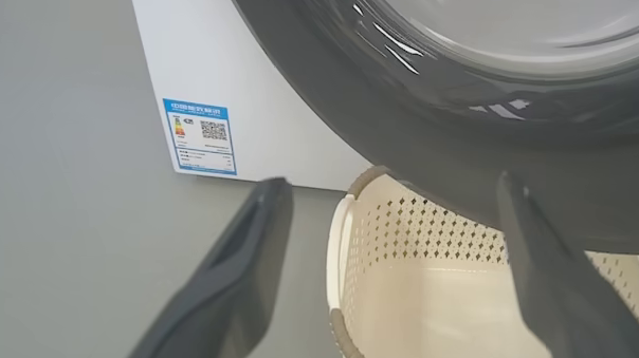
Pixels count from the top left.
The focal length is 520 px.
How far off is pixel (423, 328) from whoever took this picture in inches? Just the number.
20.3
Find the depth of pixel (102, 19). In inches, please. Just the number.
31.6
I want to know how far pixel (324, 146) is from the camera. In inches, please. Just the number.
21.3
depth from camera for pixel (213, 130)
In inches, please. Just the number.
21.6
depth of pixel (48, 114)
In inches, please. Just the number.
26.8
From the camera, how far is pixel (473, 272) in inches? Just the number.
21.7
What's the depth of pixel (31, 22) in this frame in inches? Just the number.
31.2
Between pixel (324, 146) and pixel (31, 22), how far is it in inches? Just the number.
20.7
